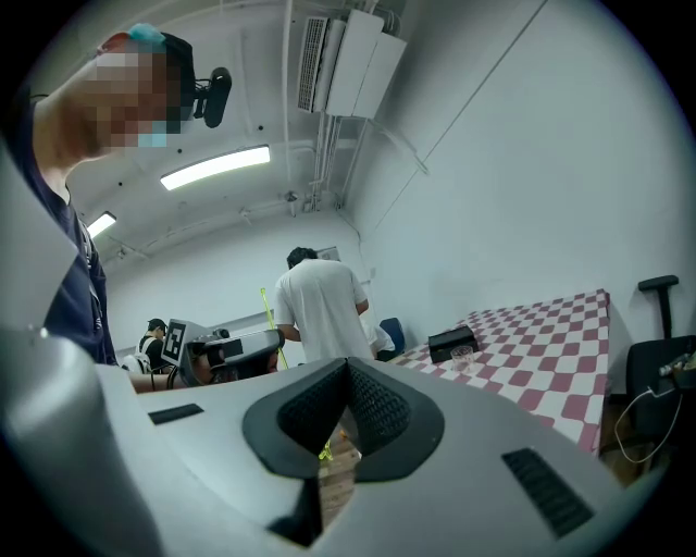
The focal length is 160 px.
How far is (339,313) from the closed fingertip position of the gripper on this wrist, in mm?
809

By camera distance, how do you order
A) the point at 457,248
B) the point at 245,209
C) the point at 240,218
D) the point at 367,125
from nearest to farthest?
1. the point at 457,248
2. the point at 367,125
3. the point at 245,209
4. the point at 240,218

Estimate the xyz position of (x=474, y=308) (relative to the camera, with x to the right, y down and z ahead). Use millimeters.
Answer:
(1082, 264, 1189)

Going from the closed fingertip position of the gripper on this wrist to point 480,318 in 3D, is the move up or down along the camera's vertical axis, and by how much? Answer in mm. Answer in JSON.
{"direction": "down", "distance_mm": 245}

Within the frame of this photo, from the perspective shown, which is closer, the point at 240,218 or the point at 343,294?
the point at 343,294

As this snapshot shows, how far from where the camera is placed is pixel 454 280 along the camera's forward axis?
4.410 ft

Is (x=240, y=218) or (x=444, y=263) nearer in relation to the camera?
(x=444, y=263)

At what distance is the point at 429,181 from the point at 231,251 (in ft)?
9.905

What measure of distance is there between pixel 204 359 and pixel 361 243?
292.0cm

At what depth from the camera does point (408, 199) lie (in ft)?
5.204

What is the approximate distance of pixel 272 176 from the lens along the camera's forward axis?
215.8 centimetres

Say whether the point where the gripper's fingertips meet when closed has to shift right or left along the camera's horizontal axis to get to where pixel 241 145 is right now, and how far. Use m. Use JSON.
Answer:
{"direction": "left", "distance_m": 1.295}

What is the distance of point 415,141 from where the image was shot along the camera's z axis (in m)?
1.198

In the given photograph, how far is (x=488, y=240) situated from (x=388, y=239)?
4.340ft

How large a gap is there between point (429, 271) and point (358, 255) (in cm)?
154.0

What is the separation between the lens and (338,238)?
2.953 meters

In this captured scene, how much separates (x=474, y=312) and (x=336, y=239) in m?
2.390

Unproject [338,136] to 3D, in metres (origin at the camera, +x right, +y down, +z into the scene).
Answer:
(-0.119, -1.856, 1.774)

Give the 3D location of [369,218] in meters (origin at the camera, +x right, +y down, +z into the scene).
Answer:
(0.332, -0.924, 2.463)

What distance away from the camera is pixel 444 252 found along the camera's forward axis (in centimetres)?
136.9

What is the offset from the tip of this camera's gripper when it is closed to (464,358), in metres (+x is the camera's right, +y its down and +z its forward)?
(0.475, 0.271, 0.431)

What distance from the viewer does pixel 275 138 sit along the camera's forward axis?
158.9 cm

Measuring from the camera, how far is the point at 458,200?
1069mm

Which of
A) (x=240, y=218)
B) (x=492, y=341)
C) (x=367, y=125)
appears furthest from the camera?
(x=240, y=218)

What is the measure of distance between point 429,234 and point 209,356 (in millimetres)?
1717

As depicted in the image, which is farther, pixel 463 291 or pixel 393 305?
pixel 393 305

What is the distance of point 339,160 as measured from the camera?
218.5cm
